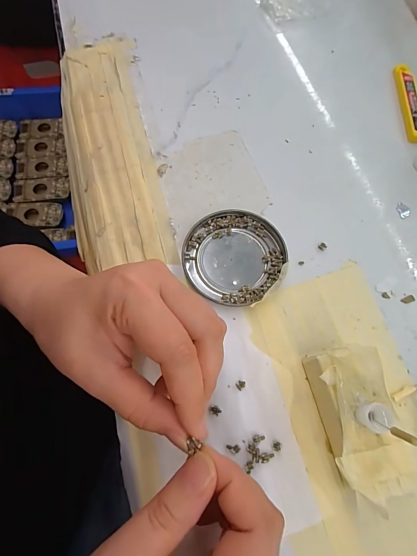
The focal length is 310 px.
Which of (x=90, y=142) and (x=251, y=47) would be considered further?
(x=251, y=47)

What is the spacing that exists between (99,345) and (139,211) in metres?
0.134

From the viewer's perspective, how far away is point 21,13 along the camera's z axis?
28.20 inches

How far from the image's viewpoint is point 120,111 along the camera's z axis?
0.300m

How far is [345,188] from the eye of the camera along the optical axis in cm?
27.3

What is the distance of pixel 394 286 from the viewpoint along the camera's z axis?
0.788ft

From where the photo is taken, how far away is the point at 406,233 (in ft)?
0.843

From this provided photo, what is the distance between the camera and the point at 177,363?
140 millimetres

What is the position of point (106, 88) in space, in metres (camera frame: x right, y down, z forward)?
(-0.102, -0.191, 0.314)

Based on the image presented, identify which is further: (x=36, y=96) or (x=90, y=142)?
(x=36, y=96)

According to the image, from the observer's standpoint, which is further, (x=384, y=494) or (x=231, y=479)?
(x=384, y=494)

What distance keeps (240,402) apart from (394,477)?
93 mm

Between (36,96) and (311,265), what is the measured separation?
671 millimetres

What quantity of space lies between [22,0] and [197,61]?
58.2 cm

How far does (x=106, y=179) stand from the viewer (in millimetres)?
268

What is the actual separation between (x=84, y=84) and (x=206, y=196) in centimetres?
18.3

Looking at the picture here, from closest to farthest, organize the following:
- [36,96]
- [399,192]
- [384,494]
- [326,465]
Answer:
[384,494] < [326,465] < [399,192] < [36,96]

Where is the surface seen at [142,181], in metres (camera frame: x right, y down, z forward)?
(-0.057, -0.084, 0.272)

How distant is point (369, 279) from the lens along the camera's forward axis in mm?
242

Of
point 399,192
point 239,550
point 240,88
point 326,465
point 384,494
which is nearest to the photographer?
point 239,550

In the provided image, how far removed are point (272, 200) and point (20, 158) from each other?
1.909 ft

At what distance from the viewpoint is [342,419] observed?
0.583ft

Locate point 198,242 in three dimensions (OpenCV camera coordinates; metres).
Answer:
(-0.008, -0.029, 0.253)
